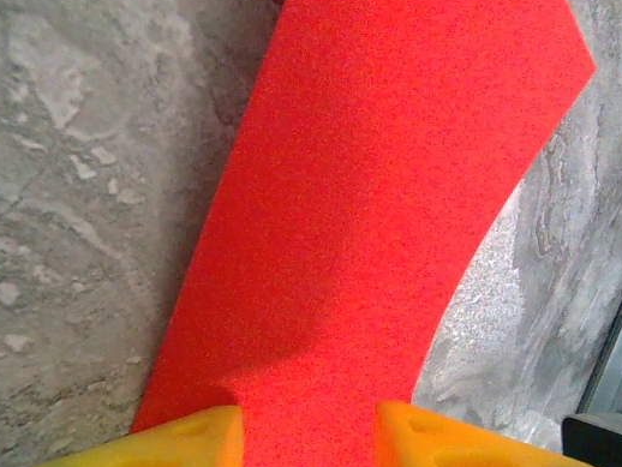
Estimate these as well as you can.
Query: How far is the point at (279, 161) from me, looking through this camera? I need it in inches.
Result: Maybe 3 in.
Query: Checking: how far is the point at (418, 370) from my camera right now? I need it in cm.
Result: I'd estimate 14 cm.
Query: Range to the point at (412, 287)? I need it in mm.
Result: About 119 mm.
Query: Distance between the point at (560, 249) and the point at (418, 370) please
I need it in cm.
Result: I get 11 cm.
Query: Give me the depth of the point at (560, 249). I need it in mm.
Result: Maybe 213 mm.
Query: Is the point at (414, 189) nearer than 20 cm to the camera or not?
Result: Yes.
